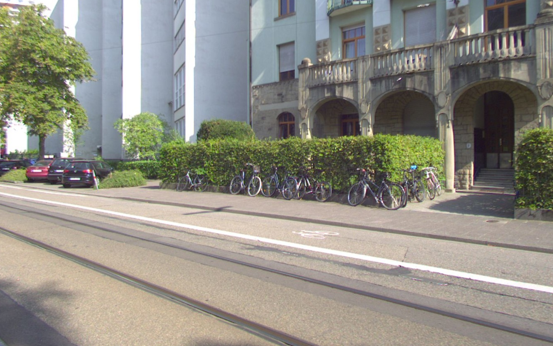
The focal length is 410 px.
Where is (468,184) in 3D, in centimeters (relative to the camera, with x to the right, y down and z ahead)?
(702, 38, 1524)

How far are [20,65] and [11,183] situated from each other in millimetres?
7709

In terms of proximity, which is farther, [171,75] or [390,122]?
[171,75]

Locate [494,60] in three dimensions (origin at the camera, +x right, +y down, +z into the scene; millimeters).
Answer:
(6901, -3458, 13000)

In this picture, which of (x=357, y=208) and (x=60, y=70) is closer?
(x=357, y=208)

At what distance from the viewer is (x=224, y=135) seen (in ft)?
59.5

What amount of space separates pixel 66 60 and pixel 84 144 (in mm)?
18102

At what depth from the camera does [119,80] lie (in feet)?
125

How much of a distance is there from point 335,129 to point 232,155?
5686 millimetres

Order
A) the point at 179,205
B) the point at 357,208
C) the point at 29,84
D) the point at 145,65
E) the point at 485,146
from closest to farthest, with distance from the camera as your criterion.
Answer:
1. the point at 357,208
2. the point at 179,205
3. the point at 485,146
4. the point at 29,84
5. the point at 145,65

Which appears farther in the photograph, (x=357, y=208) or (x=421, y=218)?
(x=357, y=208)

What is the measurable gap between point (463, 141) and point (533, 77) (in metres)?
3.40

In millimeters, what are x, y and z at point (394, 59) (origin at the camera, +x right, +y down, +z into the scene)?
(4389, -4112, 15328)

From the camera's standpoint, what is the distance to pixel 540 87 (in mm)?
12369

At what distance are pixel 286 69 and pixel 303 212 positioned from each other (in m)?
12.9

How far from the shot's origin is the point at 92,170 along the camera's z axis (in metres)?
21.4

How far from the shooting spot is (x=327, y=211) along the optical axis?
36.0 feet

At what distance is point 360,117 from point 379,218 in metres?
9.32

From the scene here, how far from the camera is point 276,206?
12.4 m

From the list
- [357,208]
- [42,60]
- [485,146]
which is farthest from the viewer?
[42,60]

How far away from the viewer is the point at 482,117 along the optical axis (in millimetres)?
16194

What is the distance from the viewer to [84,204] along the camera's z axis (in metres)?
13.8

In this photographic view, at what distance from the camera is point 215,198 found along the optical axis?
14.6 meters
